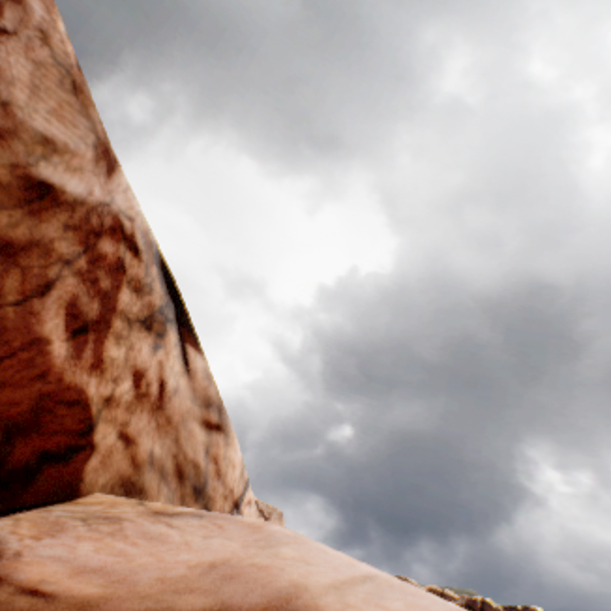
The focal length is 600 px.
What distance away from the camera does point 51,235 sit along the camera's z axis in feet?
21.3

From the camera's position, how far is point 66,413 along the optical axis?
252 inches

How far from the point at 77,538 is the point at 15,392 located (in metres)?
1.75

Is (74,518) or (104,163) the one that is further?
(104,163)

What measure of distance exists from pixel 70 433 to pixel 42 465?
44 cm

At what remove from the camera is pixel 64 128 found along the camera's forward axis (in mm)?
6824

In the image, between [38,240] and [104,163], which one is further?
[104,163]

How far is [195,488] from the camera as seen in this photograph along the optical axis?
8.41m

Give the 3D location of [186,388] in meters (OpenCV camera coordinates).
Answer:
(-1.79, 1.22, 8.56)

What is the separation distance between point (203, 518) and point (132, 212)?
4021 millimetres

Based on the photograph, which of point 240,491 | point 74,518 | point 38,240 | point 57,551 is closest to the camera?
point 57,551

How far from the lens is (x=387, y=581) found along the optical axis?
15.4 feet

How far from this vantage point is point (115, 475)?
6837 millimetres

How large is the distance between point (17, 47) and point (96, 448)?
4713 mm

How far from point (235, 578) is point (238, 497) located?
5253 mm

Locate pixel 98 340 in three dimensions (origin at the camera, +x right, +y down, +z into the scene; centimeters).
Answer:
(-256, 43, 706)

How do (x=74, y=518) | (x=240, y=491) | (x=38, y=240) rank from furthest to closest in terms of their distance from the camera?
(x=240, y=491) > (x=38, y=240) > (x=74, y=518)

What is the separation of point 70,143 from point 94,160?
37 cm

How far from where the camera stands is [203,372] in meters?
9.10

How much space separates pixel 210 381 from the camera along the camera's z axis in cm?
927

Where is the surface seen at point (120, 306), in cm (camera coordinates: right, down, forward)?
(-243, 2, 753)

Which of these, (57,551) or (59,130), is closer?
(57,551)

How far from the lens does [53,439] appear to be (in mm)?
6264
